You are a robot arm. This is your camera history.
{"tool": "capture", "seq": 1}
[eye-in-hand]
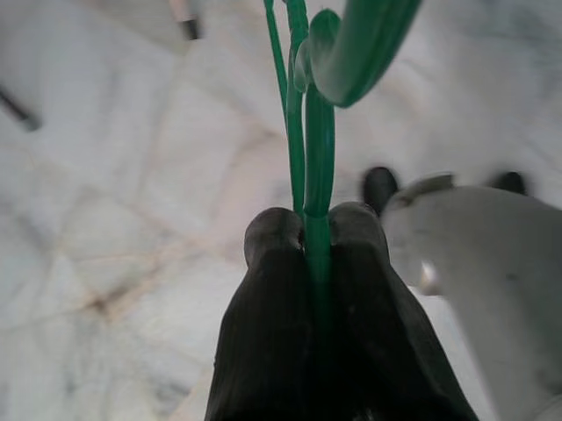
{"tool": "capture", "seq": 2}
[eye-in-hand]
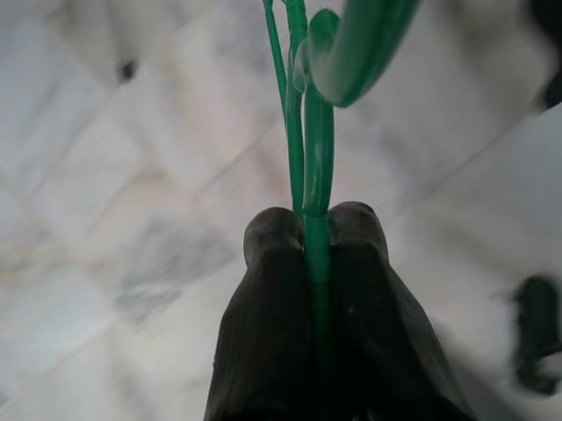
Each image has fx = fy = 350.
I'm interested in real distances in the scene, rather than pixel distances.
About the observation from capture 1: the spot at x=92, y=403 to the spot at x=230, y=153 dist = 23 in
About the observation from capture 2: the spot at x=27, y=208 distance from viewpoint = 29 in
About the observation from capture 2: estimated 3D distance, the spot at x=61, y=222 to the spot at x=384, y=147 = 26 in
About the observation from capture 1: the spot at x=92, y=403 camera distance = 28 in
